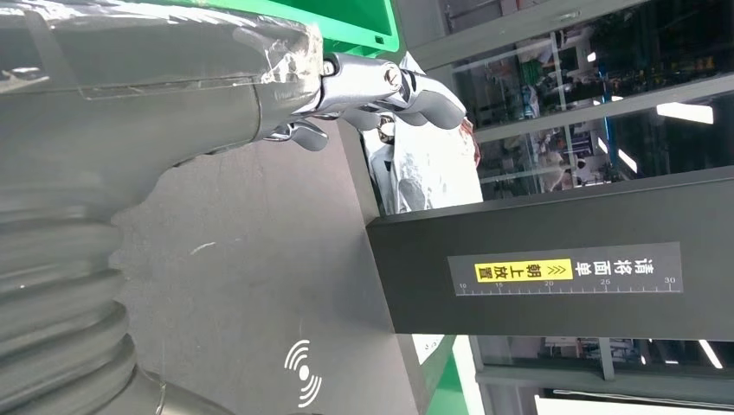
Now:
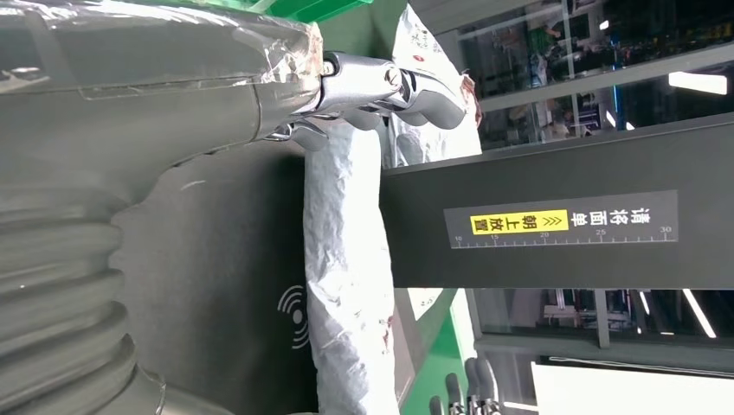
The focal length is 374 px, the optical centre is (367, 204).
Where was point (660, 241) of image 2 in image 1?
[665, 292]
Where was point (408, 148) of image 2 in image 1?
[410, 192]
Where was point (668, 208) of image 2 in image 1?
[672, 259]
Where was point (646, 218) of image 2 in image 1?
[649, 268]
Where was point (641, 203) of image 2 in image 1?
[645, 254]
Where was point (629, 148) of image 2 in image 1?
[632, 200]
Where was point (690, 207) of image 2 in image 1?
[693, 259]
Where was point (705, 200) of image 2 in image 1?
[707, 252]
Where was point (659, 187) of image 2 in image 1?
[661, 238]
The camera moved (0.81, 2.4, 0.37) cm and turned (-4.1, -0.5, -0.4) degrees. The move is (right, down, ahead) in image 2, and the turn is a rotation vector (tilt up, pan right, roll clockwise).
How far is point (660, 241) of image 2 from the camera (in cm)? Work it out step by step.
Same point in image 1: (665, 292)
Lens distortion: small
Without the rotation = (665, 292) rotated by (4.1, 0.5, 0.4) degrees = (666, 267)
Shift in y = 267 − 241 = 26 px
Pixels from centre = 267 − 204 = 63 px
Depth = (focal length × move down − pixels from centre × move ahead) ÷ shift = (374 × 2.4 − 63 × 0.37) ÷ 26 = (897.6 − 23.31) ÷ 26 = 874.29 ÷ 26 = 33.6 cm
